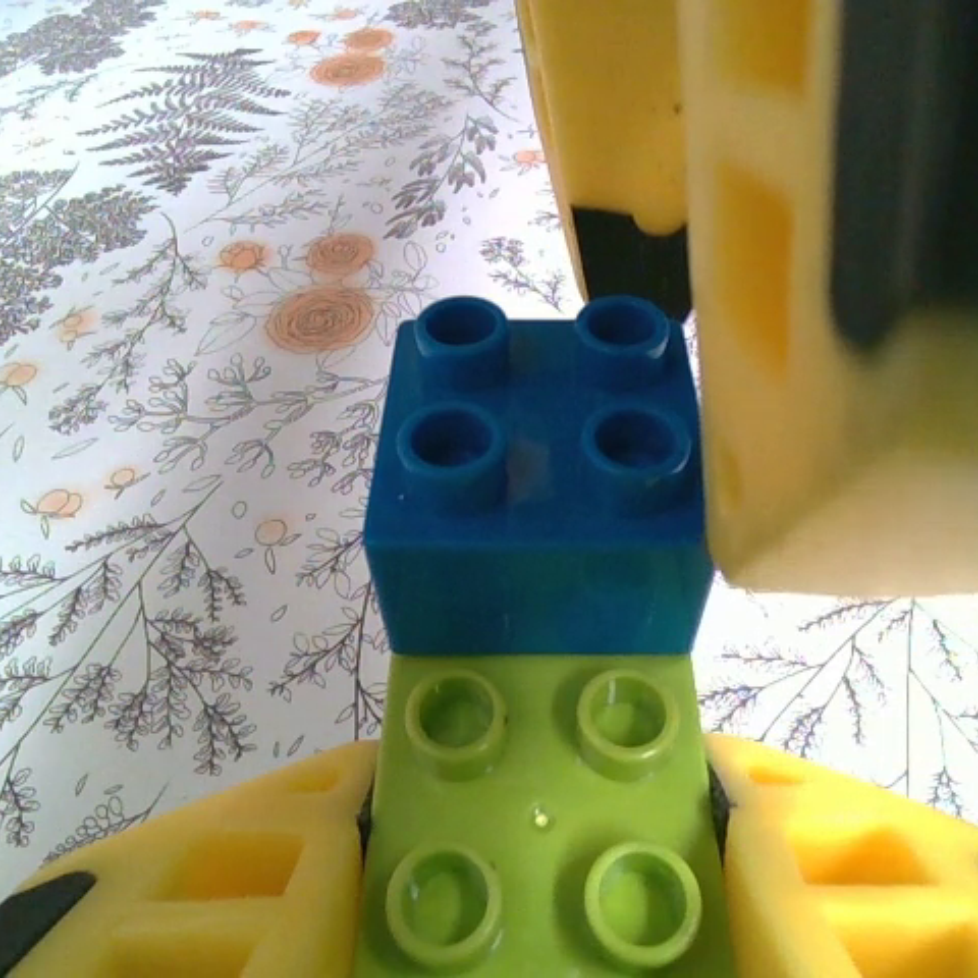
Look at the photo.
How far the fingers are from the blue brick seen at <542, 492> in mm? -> ~41 millimetres
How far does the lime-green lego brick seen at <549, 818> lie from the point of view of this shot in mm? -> ~72 millimetres
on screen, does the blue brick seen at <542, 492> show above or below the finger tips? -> above
